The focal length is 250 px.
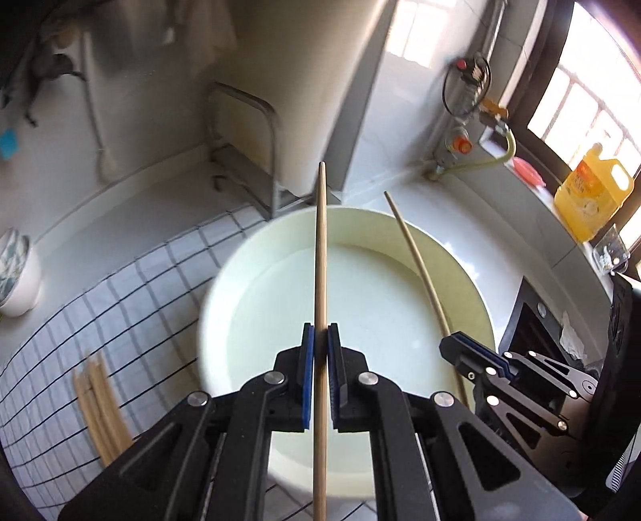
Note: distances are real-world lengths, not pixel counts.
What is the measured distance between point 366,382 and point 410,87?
0.356 m

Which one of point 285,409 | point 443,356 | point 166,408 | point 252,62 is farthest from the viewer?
point 252,62

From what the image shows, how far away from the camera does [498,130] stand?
1.008 ft

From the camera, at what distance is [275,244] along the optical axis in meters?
0.259

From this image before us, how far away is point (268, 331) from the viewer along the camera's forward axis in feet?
0.769

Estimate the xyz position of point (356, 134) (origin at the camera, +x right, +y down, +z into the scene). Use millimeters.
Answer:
(46, -167, 272)

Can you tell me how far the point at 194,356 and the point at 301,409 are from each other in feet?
0.689

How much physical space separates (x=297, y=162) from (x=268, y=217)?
9.1 centimetres

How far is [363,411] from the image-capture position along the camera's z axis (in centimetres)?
6.9

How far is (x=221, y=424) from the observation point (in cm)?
6.3

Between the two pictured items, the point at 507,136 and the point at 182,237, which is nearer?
the point at 182,237

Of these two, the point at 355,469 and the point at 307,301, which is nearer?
the point at 355,469

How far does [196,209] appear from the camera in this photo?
0.342m

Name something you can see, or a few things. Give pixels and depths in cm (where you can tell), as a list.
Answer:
- yellow oil jug (593, 192)
- large pale basin (248, 256): 23.3 cm
- checked cloth (120, 288): 22.9 cm
- patterned white bowl (23, 273)
- metal rack (274, 160): 25.9 cm
- wooden chopstick (321, 248): 15.7 cm

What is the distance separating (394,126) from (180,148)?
36.6 centimetres

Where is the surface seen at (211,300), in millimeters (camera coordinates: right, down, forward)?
(-88, 26, 184)

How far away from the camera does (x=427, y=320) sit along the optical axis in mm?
272

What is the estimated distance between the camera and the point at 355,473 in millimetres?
164
